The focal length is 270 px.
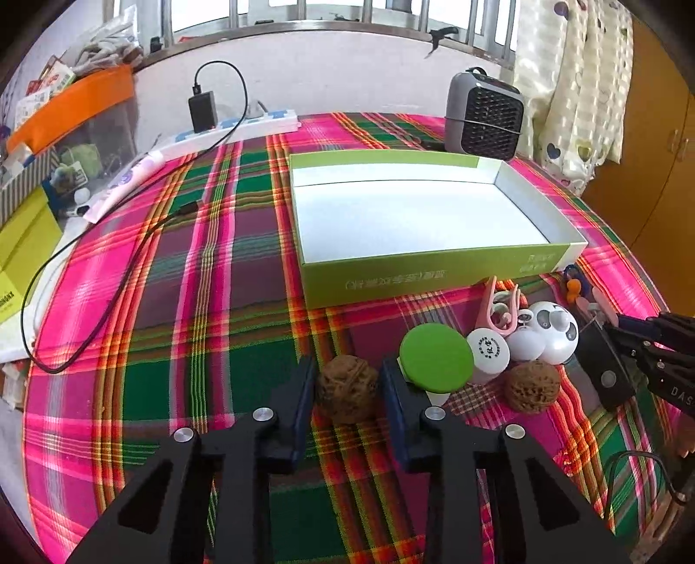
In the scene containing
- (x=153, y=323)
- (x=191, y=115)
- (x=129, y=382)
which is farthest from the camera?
(x=191, y=115)

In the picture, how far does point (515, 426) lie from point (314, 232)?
17.4cm

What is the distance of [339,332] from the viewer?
0.471 feet

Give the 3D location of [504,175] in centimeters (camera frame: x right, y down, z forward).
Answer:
(18.2, -13.8, 24.9)

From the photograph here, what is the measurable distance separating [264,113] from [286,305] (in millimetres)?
401

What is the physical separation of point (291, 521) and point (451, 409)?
0.09 m

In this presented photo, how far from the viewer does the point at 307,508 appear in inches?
3.44

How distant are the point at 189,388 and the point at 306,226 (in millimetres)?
139

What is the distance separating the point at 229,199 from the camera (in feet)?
0.73

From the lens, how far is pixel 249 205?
0.22 m

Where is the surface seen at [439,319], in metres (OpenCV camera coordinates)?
(0.054, 0.014, 0.150)

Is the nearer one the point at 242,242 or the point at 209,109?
the point at 242,242

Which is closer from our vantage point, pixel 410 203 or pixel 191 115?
pixel 410 203

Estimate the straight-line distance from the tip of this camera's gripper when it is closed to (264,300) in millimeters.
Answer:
63

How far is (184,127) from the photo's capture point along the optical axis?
16.18 inches

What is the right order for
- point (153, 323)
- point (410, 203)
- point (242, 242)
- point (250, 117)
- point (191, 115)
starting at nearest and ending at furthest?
point (153, 323) < point (242, 242) < point (410, 203) < point (191, 115) < point (250, 117)

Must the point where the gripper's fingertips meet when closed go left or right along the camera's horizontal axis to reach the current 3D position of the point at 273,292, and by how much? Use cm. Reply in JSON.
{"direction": "left", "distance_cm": 4.5}

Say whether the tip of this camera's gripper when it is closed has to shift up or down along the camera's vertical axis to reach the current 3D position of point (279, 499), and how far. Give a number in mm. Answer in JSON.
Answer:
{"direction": "down", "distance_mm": 55}

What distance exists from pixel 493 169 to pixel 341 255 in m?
0.22

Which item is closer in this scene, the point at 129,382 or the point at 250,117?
the point at 129,382

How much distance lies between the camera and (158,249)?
0.18 metres

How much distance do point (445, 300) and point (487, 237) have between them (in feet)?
0.30

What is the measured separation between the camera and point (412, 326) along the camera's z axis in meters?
0.15

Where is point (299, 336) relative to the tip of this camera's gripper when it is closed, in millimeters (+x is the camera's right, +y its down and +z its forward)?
(-26, -13, 10)

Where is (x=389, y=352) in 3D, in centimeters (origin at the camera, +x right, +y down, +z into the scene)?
(2.2, 3.0, 13.7)

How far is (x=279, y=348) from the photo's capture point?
136 millimetres

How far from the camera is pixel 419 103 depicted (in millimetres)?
509
